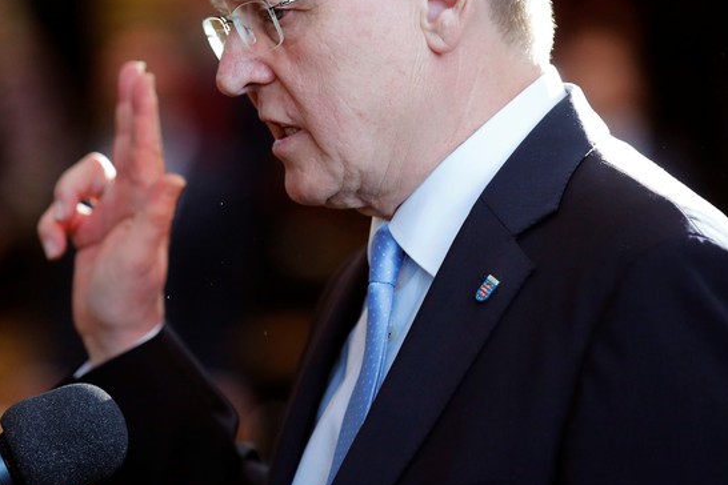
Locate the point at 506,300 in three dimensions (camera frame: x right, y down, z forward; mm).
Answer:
(152, 62, 3056)

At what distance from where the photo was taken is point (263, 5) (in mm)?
3389

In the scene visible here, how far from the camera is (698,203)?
306 cm

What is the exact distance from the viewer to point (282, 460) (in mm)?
3564

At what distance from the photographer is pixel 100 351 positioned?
4095 mm

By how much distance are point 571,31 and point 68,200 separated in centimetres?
173

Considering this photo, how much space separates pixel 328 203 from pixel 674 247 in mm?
765

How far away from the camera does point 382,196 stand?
11.3 ft

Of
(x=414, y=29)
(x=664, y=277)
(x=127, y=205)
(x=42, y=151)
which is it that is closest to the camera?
(x=664, y=277)

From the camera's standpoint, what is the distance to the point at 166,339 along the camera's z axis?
160 inches

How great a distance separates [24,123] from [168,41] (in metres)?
1.31

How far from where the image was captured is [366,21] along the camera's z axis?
10.9 ft

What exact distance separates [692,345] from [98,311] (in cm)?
147

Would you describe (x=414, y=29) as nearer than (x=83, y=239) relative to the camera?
Yes

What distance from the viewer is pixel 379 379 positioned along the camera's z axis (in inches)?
130

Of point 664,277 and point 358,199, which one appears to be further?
point 358,199

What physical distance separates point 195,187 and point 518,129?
3.49 m

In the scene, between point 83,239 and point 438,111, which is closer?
point 438,111

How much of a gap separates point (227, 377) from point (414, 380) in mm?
4227

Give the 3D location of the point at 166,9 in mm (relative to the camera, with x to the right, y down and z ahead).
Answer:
(-657, -771, 9436)

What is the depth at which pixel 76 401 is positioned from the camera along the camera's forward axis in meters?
2.88

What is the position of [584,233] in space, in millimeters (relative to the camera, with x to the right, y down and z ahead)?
(233, -9, 3012)

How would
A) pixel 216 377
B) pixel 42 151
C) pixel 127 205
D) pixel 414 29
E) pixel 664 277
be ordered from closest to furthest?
pixel 664 277
pixel 414 29
pixel 127 205
pixel 216 377
pixel 42 151
